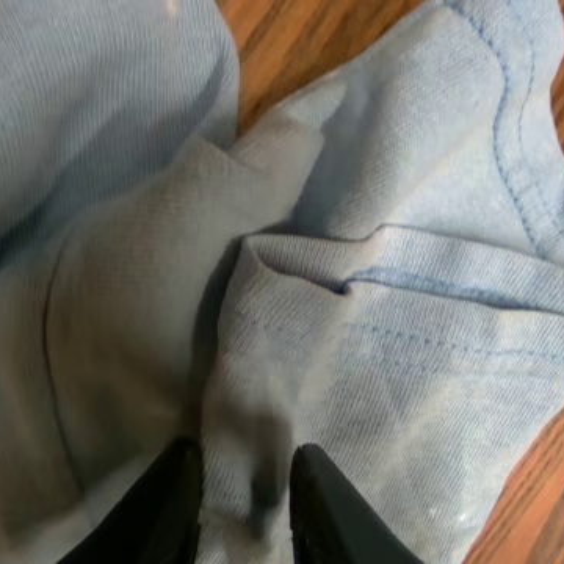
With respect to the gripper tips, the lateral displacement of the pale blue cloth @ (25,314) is 0.037 m left.
